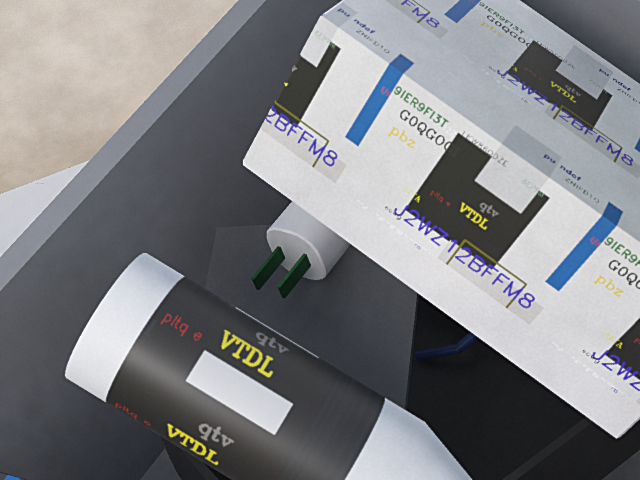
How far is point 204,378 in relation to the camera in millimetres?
324

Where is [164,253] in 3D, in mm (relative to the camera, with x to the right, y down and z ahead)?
(-66, 6, 456)

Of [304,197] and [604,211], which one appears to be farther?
[304,197]

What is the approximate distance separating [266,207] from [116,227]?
0.10 m

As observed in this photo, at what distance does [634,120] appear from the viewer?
373 millimetres

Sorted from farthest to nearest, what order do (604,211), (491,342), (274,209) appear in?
(274,209) → (491,342) → (604,211)

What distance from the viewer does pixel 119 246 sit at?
0.43 m

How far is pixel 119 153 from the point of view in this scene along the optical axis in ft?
1.34

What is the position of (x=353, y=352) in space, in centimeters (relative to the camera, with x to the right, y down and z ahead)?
(1.2, 4.2, 40.0)

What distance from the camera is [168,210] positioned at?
1.463 feet

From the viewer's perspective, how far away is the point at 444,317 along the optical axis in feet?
1.59

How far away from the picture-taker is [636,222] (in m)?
0.33

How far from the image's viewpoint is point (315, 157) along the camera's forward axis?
35.3 centimetres

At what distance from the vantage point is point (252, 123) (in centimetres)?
47.0

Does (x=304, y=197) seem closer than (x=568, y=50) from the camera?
Yes

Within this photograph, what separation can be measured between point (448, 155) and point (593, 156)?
0.159 feet

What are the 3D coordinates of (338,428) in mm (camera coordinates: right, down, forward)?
(6, 57, 325)

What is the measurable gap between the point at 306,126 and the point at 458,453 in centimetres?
15.1

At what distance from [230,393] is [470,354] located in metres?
0.17

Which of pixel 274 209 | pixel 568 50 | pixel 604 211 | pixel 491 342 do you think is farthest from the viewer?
pixel 274 209

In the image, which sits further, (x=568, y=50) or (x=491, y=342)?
(x=568, y=50)

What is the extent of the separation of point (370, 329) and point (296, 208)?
5.4 cm

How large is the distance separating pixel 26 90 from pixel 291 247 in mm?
558
